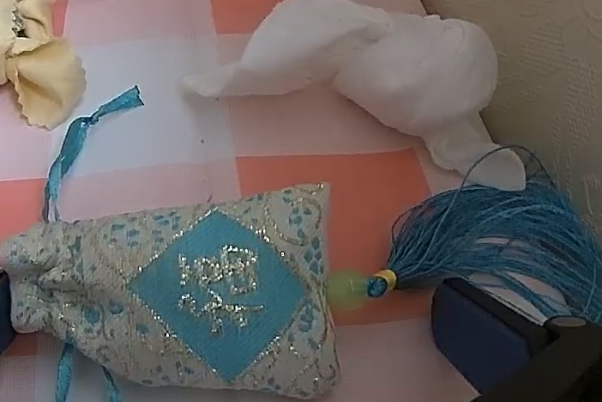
Question: Which half of the photo would a careless crop have to discard to lose the embroidered pouch, right or left?
Answer: left

Question: If x were measured rightward from the left edge, which of the embroidered pouch and the image centre would have the higher x, the centre or the object?
Answer: the centre

